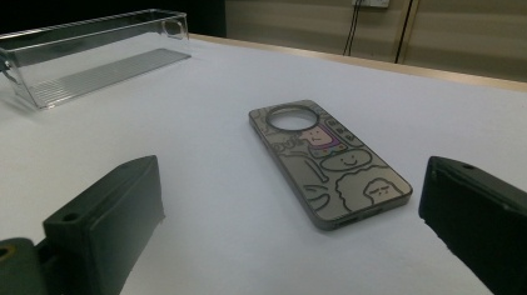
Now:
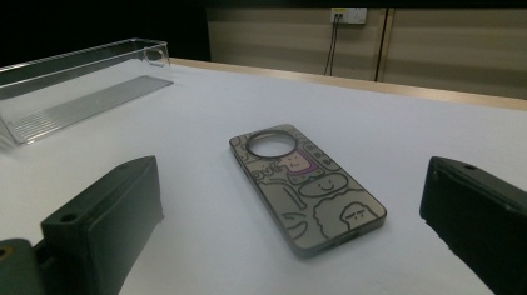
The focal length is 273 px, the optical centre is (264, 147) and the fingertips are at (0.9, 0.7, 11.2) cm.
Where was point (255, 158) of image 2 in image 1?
[276, 130]
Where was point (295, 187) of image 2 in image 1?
[317, 160]
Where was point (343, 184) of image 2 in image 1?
[367, 160]
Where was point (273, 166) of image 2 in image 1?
[294, 140]
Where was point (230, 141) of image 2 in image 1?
[250, 114]
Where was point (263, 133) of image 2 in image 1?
[284, 107]
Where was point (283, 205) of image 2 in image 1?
[304, 177]
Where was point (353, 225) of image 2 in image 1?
[377, 200]
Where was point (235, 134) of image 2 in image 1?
[255, 107]
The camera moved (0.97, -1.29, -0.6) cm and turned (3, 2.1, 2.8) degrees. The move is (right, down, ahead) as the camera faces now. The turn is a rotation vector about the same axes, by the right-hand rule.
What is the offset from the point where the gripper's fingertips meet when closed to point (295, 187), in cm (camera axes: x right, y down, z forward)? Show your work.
In image 1: (317, 160)
Lens distortion: small
Corrected for the turn = (317, 160) rotated by (-3, -2.1, -2.8) degrees = (308, 172)
Disparity in y = 172 − 187 = -15 px
Pixels from centre = 172 − 147 = 25 px
Depth = (focal length × move down − pixels from centre × move ahead) ÷ disparity = (273 × (-1.29) − 25 × (-0.6)) ÷ (-15) = (-352.17 − (-15)) ÷ (-15) = -337.17 ÷ (-15) = 22.5 cm
Right of the camera = (x − centre x) × depth ÷ focal length = (295 − 264) × 22.5 ÷ 273 = 2.6 cm
Down from the camera = (y − centre y) × depth ÷ focal length = (187 − 147) × 22.5 ÷ 273 = 3.3 cm
From the fingertips = (right, down, depth) − fingertips = (2.6, 3.3, 22.5) − (0.9, 0.7, 11.2) = (1.7, 2.6, 11.3) cm
Is that point where the fingertips would close? no
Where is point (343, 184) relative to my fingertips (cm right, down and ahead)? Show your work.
In image 1: (367, 160)
Lens distortion: small
Corrected for the turn = (367, 160) rotated by (-3, -2.1, -2.8) degrees = (357, 169)
Disparity in y = 169 − 184 = -15 px
Pixels from centre = 169 − 147 = 22 px
Depth = (focal length × move down − pixels from centre × move ahead) ÷ disparity = (273 × (-1.29) − 22 × (-0.6)) ÷ (-15) = (-352.17 − (-13.2)) ÷ (-15) = -338.97 ÷ (-15) = 22.6 cm
Right of the camera = (x − centre x) × depth ÷ focal length = (343 − 264) × 22.6 ÷ 273 = 6.5 cm
Down from the camera = (y − centre y) × depth ÷ focal length = (184 − 147) × 22.6 ÷ 273 = 3.1 cm
From the fingertips = (right, down, depth) − fingertips = (6.5, 3.1, 22.6) − (0.9, 0.7, 11.2) = (5.6, 2.4, 11.4) cm
Is that point where the fingertips would close? no
